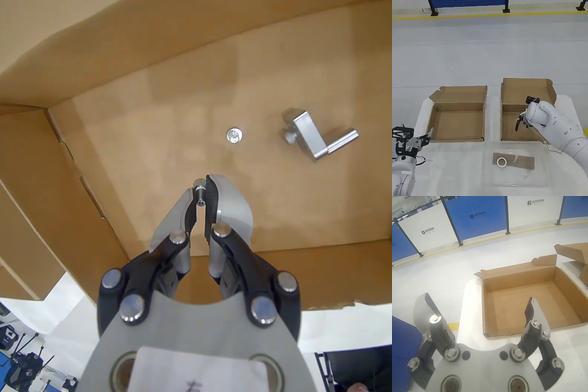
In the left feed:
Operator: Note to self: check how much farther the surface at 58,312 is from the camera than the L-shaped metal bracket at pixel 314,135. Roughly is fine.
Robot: Around 28 centimetres.
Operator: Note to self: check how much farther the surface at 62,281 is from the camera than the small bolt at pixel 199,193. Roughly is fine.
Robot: Around 20 centimetres.
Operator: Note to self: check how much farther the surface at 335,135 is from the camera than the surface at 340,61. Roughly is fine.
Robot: Around 2 centimetres.
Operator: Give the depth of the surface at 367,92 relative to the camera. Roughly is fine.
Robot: Around 12 centimetres.
